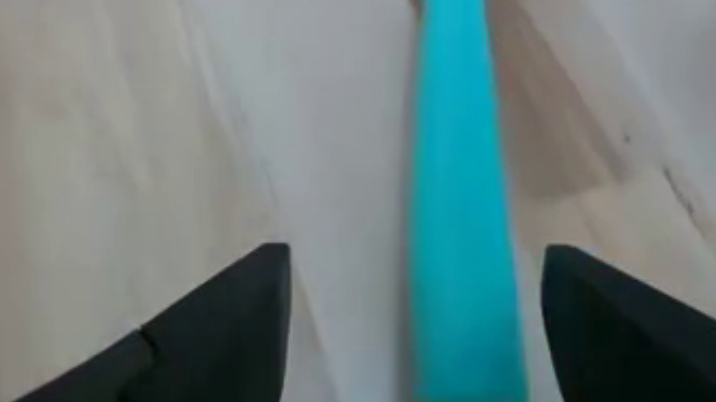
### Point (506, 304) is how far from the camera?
12.1 cm

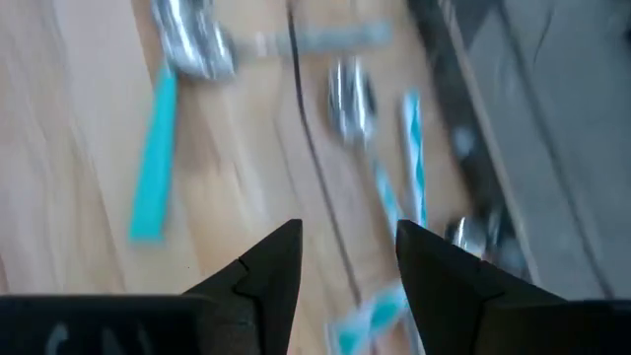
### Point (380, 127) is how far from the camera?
26.0 cm

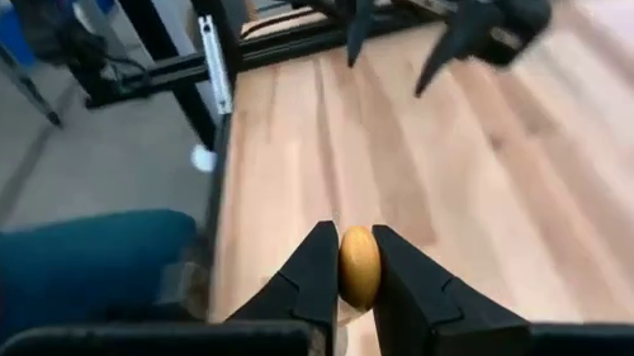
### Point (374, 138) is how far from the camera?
51.4 cm

